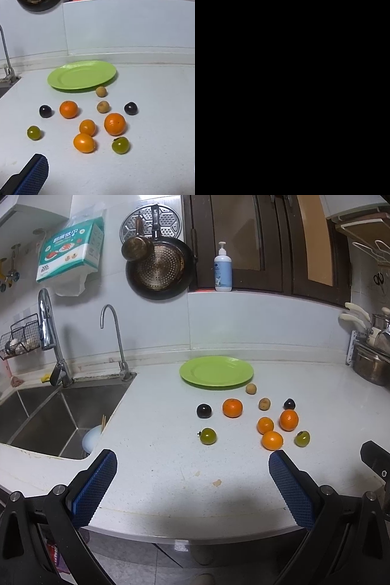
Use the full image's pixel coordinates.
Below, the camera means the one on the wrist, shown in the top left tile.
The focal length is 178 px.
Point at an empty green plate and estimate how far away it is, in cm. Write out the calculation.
Position in the image: (82, 76)
Endpoints: (47, 82), (116, 69)
Size in the image = sqrt((116 - 47)**2 + (82 - 69)**2) = 70 px
Real size ~ 21.6 cm
Distance = focal length * real size / size in the image = 178 * 21.6 / 70 = 54.9 cm
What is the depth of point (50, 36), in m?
0.605
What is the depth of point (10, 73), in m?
0.573
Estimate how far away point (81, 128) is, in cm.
31.8
